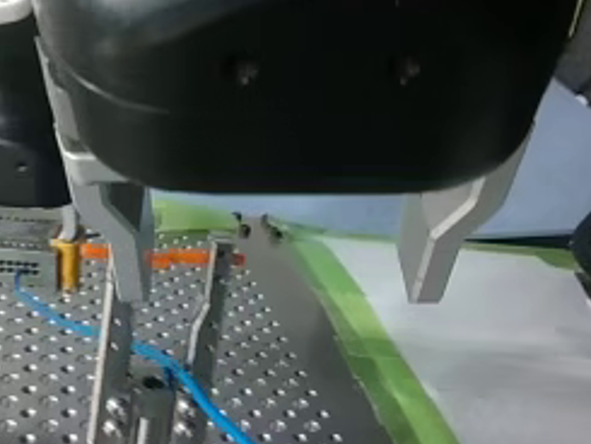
<question>how far away is the post clip at (155, 389) from the camera in this shot</question>
<answer>Maybe 0.190 m.</answer>
<question>From where this photo was taken, how far away is the surface at (515, 312)?</question>
<answer>0.622 m or so.</answer>
<question>Tell me the distance from the camera to the surface at (203, 244).</question>
<answer>Roughly 0.608 m from the viewpoint.</answer>
<question>What's the distance between the surface at (10, 430) and the post clip at (155, 389)?</question>
<answer>Around 0.197 m, point to point.</answer>
<question>Pick the farther one: the surface at (324, 355) or the surface at (47, 218).</question>
<answer>The surface at (324, 355).</answer>
<question>Work out how far the surface at (6, 71) is from the camera's viewpoint.</question>
<answer>Approximately 0.307 m.</answer>
